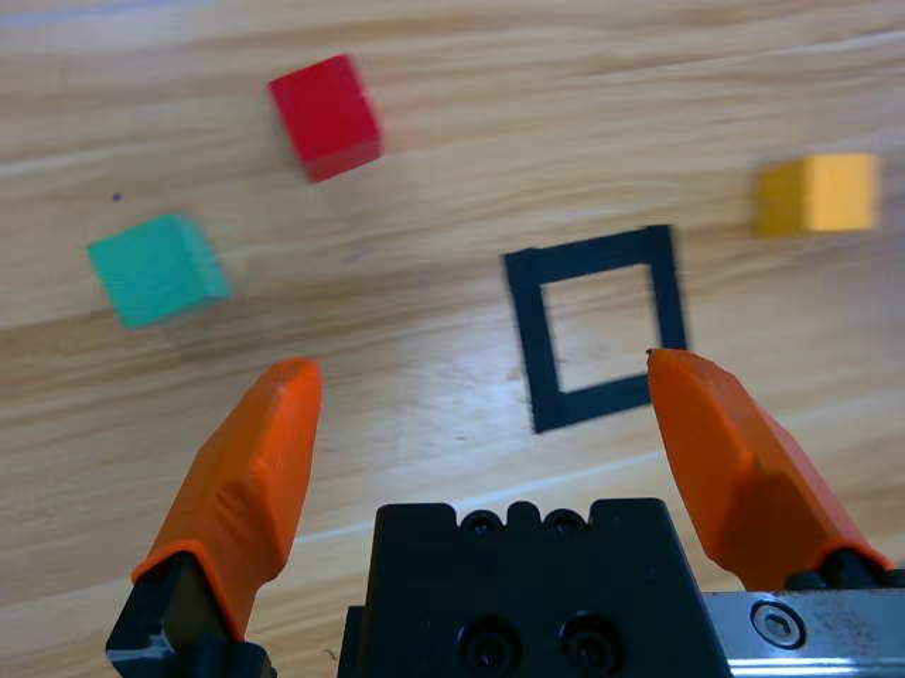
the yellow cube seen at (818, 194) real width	4 cm
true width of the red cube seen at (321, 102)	4 cm
